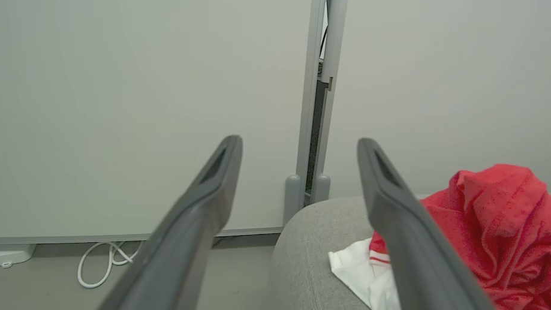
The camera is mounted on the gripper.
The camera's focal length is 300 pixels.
Roughly how much farther back than the seat @ (x=310, y=277) is the spot at (x=528, y=122)?
16.8 inches
How much distance lies between the spot at (x=66, y=292) and the seat @ (x=310, y=277), point to point?
26.3 inches
Checking: how far is the spot at (x=528, y=122) from the spot at (x=426, y=223)?
39.8 inches
Compute the norm of the vector from the spot at (x=317, y=171) to the spot at (x=30, y=68).
26.2 inches
Which one is more distant from the lens: the spot at (x=66, y=292) or the spot at (x=30, y=68)?
the spot at (x=66, y=292)
